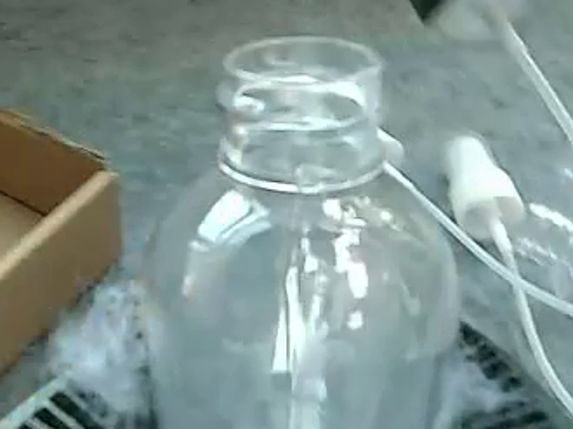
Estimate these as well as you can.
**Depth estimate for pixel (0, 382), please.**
about 0.238 metres

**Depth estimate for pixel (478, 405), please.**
about 0.102 metres

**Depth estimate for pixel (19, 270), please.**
about 0.223 metres

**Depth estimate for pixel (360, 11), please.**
about 0.390 metres

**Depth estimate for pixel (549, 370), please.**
about 0.245 metres

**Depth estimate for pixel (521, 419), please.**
about 0.098 metres

